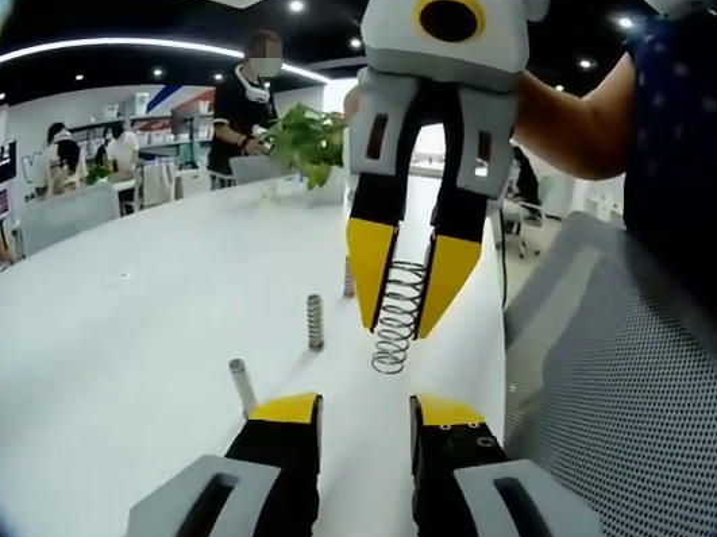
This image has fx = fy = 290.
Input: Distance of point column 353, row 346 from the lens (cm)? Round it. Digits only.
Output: 28
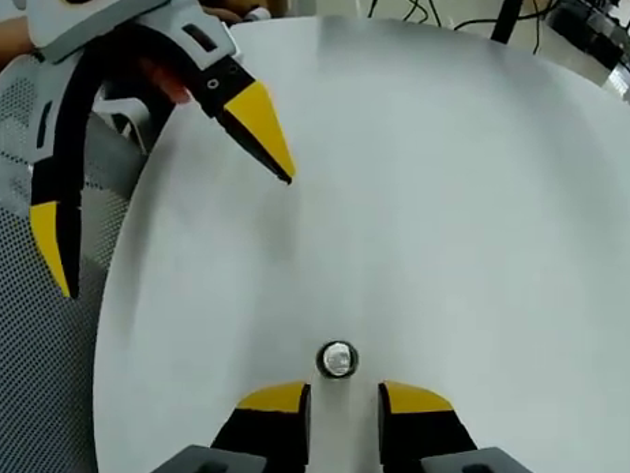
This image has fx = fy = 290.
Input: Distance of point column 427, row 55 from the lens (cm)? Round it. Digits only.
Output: 28
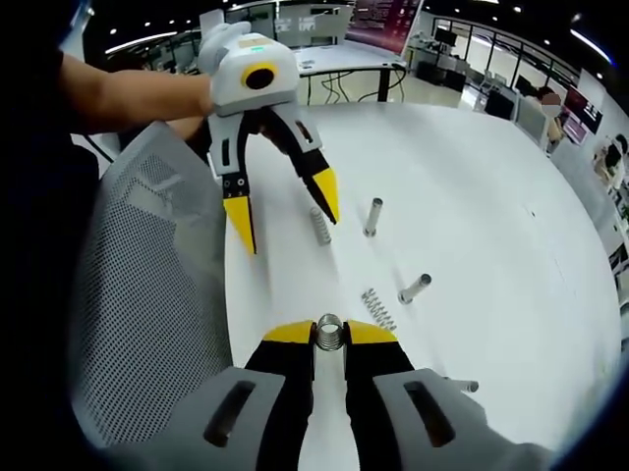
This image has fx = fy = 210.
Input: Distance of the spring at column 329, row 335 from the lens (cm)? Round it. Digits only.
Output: 11
